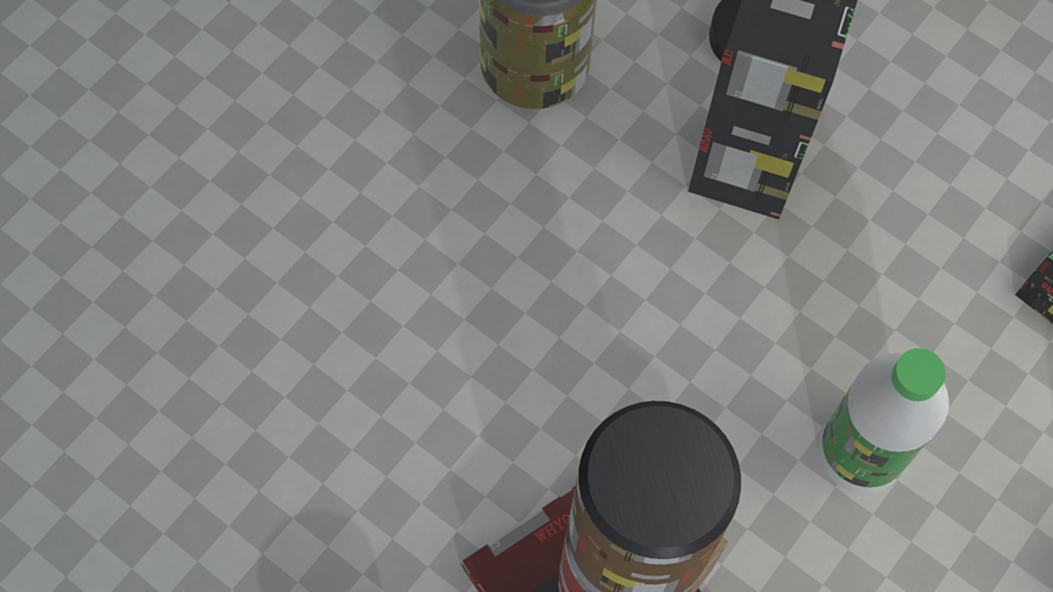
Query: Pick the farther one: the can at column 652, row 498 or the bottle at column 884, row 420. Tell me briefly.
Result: the bottle
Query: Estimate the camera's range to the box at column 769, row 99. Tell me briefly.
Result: 103.1 centimetres from the camera.
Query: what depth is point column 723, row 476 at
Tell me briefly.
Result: Depth: 71.1 centimetres.
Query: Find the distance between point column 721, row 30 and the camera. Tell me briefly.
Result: Roughly 121.7 centimetres.
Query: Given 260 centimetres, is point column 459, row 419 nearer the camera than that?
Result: yes
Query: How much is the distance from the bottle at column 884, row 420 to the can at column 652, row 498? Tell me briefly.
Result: Around 32.3 centimetres, point to point.
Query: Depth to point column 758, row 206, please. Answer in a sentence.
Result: That's 116.8 centimetres.
